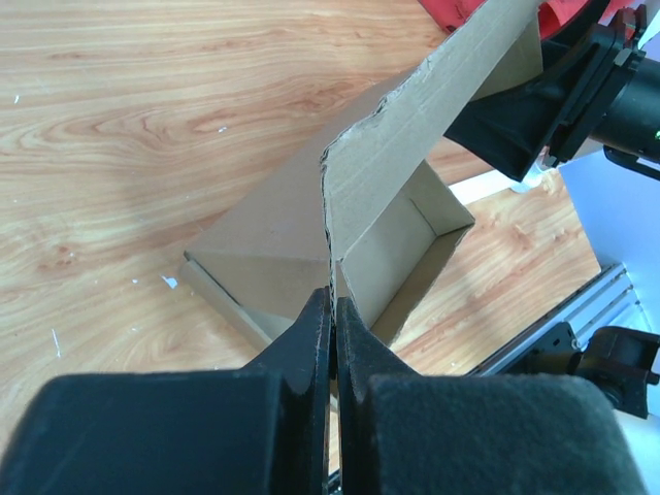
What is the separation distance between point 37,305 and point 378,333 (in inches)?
11.74

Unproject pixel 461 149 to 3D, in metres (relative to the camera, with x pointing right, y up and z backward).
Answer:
(0.175, 0.143, -0.561)

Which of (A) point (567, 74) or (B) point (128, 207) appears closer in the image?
(A) point (567, 74)

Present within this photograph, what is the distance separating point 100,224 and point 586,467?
37.5 centimetres

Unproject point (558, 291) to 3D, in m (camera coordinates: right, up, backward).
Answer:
(0.333, -0.060, -0.599)

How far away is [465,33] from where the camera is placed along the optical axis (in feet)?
0.56

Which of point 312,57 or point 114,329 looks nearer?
point 114,329

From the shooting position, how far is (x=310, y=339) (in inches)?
3.85

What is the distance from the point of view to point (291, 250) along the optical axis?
0.21m

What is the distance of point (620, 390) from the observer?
40.2cm

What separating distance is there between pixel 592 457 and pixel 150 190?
0.38 meters

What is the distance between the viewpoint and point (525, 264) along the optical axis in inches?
22.65

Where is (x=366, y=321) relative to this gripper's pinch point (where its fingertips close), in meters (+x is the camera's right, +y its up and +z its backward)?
(0.033, -0.056, -0.279)

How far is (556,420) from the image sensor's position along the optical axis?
3.2 centimetres

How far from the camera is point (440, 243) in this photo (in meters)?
0.48

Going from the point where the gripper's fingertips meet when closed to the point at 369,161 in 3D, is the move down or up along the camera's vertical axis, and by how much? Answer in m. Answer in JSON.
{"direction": "up", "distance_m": 0.049}

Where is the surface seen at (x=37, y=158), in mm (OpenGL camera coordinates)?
(-242, 75, -322)

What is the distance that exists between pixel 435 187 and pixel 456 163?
12.0 cm

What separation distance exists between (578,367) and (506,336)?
3.92 inches

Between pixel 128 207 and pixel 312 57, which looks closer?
pixel 128 207

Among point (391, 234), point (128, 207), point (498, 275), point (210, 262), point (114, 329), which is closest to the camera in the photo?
point (210, 262)

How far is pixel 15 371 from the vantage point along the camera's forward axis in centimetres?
28.9

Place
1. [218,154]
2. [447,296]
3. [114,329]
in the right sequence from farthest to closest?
[447,296]
[218,154]
[114,329]

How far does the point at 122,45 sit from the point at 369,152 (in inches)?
13.93

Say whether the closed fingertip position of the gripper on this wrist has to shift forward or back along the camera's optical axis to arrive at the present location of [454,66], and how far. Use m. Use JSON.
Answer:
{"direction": "forward", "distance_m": 0.019}

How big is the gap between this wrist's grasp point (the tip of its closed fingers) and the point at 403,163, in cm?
5.9

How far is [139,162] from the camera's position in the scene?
0.36 m
